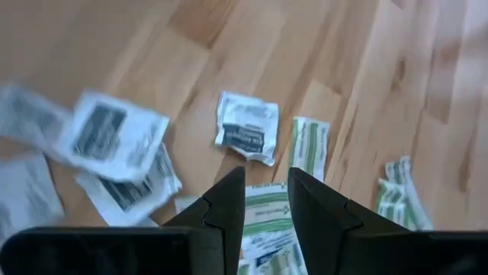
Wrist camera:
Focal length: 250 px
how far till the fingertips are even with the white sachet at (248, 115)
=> 3.6 in
